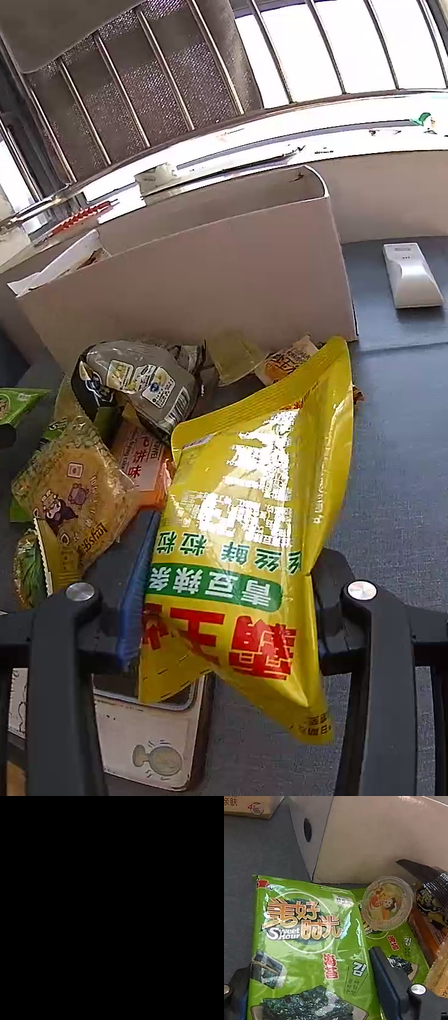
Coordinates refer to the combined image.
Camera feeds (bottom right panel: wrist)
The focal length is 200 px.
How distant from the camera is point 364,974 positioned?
0.341 feet

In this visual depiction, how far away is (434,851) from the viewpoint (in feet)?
0.693

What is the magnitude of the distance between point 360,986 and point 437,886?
0.369 ft

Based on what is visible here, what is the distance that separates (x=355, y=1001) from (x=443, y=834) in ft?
0.644

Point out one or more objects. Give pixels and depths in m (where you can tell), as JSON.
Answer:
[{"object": "round jelly cup", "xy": [387, 903]}, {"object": "black wrapped snack", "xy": [445, 907], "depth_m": 0.151}, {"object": "green seaweed packet", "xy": [315, 985], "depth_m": 0.092}, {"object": "white cardboard box", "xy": [390, 828], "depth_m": 0.172}]

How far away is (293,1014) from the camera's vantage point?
7.9cm

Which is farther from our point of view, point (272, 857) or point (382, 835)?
point (272, 857)

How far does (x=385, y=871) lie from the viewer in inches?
8.70

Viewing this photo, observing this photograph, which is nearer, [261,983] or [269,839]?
[261,983]

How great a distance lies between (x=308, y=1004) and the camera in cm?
8.4

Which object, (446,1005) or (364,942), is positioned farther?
(364,942)

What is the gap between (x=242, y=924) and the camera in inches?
6.46

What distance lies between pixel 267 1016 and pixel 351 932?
0.221 ft

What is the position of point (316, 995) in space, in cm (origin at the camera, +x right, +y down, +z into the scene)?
(-0.9, 4.1, 8.9)

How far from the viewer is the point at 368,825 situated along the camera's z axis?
16.4 cm

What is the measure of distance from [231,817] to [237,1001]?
289mm

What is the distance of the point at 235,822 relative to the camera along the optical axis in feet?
0.834

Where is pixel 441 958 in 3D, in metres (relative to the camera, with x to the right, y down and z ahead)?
(0.087, 0.042, 0.145)
